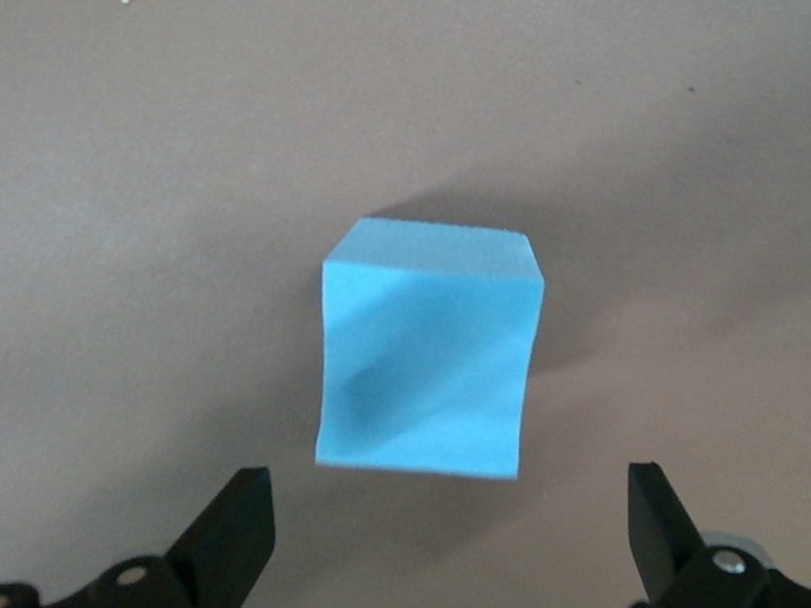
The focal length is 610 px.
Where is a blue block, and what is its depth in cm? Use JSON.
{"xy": [430, 307], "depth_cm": 15.0}
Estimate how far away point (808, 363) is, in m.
0.24
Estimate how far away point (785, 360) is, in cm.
23.7
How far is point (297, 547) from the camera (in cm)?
25.0
